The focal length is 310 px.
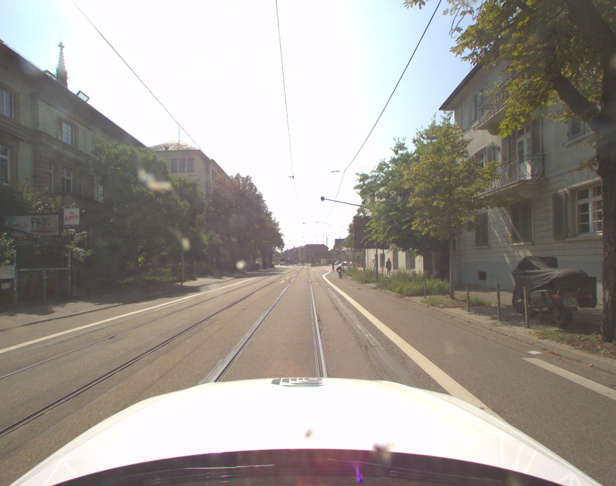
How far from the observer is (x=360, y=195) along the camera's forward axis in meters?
23.8

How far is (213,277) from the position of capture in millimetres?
33907

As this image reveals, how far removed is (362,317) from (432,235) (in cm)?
559

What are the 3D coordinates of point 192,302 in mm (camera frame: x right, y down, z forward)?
(-4774, 2432, 12551)

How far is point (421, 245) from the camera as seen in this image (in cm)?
2325

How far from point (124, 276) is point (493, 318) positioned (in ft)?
60.9

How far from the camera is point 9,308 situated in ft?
34.8

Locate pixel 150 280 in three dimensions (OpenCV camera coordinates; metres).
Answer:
(-11.89, 2.77, 22.83)

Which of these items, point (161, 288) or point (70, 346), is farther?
point (161, 288)

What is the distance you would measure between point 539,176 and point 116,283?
2096cm

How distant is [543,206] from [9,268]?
2004 cm

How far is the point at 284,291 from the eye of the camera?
16789 millimetres

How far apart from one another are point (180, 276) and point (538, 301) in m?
25.3

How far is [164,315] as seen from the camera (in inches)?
373

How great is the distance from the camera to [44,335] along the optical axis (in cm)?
691

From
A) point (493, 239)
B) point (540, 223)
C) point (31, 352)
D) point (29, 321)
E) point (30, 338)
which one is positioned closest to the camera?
point (31, 352)

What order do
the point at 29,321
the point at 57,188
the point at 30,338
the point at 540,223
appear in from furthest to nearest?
the point at 57,188 > the point at 540,223 > the point at 29,321 > the point at 30,338

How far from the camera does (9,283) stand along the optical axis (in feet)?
35.3

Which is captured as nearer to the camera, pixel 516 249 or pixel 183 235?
pixel 516 249

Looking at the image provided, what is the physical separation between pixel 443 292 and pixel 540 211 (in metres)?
4.77

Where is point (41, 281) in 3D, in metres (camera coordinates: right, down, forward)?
(-12.05, 1.73, 13.48)

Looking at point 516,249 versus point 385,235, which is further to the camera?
point 385,235

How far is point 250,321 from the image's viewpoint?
8104 millimetres
